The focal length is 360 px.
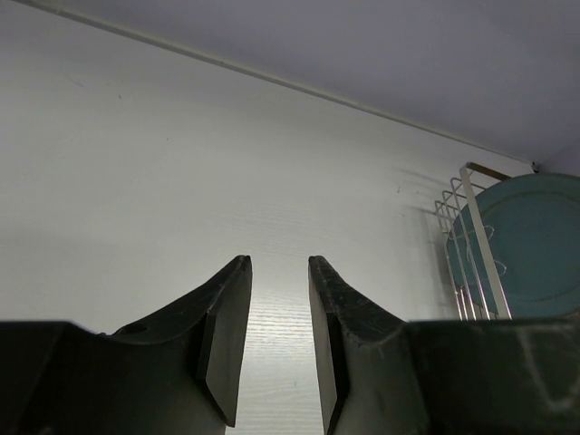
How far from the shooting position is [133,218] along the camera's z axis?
0.40 m

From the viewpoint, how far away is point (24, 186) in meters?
0.37

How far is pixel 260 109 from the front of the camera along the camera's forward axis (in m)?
0.59

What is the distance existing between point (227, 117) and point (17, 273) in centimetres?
34.2

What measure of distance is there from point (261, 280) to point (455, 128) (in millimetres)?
617

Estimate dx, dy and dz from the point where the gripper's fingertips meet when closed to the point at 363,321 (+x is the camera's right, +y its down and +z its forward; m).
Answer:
(0.022, 0.006, -0.071)

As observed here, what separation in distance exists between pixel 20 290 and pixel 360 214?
430 millimetres

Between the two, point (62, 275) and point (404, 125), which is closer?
point (62, 275)

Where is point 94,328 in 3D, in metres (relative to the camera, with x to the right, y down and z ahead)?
(-0.187, 0.100, 0.332)

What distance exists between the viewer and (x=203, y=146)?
0.50 meters

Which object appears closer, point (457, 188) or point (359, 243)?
point (359, 243)

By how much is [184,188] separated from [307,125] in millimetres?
265

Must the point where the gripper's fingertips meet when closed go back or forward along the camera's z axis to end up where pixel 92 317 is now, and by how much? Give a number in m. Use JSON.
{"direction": "forward", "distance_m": 0.187}

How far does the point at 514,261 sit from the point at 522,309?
2.64 inches

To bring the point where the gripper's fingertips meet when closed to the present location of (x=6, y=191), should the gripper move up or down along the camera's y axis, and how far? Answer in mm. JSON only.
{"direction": "up", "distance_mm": 48}

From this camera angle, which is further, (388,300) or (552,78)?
(552,78)

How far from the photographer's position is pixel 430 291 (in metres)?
0.52

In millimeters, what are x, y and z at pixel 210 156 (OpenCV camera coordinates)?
(-114, -93, 495)

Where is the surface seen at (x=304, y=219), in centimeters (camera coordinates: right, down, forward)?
(1.7, -0.4, 50.1)

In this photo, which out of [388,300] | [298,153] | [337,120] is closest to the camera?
[388,300]

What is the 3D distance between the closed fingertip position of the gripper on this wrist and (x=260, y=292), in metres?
0.28

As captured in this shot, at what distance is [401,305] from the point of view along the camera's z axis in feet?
1.60

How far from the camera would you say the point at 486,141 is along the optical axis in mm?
837

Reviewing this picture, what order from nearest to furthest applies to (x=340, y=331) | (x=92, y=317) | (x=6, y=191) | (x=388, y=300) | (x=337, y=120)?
(x=340, y=331) < (x=92, y=317) < (x=6, y=191) < (x=388, y=300) < (x=337, y=120)

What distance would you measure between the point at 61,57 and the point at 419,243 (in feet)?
1.94

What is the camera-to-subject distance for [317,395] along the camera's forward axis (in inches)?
15.05

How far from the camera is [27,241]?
1.140 feet
